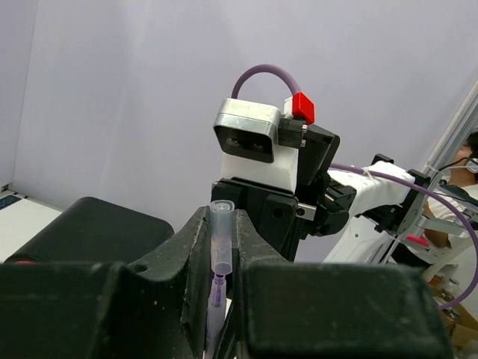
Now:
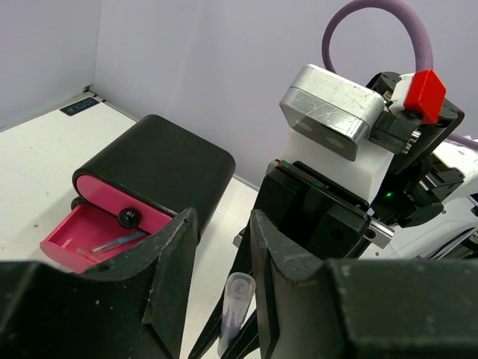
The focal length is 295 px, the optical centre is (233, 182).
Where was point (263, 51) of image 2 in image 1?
[183, 132]
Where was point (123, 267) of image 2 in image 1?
on the gripper
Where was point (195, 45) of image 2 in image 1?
[120, 133]
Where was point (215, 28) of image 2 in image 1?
[137, 117]
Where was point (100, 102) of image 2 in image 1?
[22, 198]
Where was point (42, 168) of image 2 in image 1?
out of view
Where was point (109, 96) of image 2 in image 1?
[32, 191]
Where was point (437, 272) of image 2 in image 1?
on the gripper
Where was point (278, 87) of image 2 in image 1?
[202, 160]
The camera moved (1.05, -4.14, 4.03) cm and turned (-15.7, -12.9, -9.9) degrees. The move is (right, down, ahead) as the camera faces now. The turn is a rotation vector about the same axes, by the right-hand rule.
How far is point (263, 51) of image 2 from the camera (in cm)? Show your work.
In image 1: (183, 132)
Lens distortion: small
Corrected for the turn = (183, 132) rotated by (15.7, 12.9, 9.9) degrees = (266, 41)
Parallax in y = 41 - 51 = -10 px
Pixels from centre = 41 - 182 = -141 px
Depth = (focal length · move down - pixels from centre · move ahead) / parallax = (295 · (-4.14) - (-141) · 4.03) / (-10) = (-1221.3 - (-568.23)) / (-10) = -653.07 / (-10) = 65.3 cm
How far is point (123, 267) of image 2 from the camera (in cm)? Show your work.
In image 1: it moves with the camera, so can't triangulate
Estimated depth ≈ 7.5 cm
